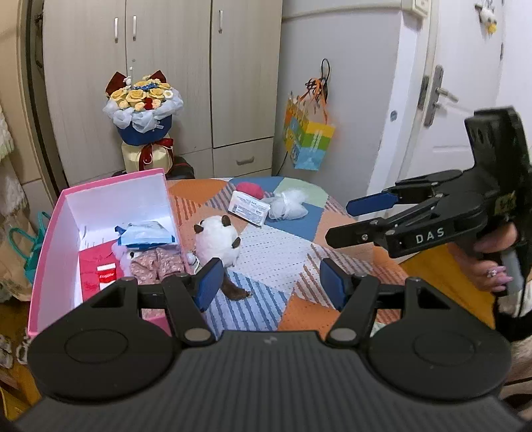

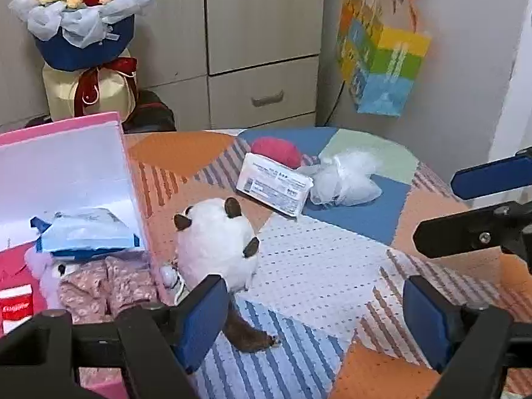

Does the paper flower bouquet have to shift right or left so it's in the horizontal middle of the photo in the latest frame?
right
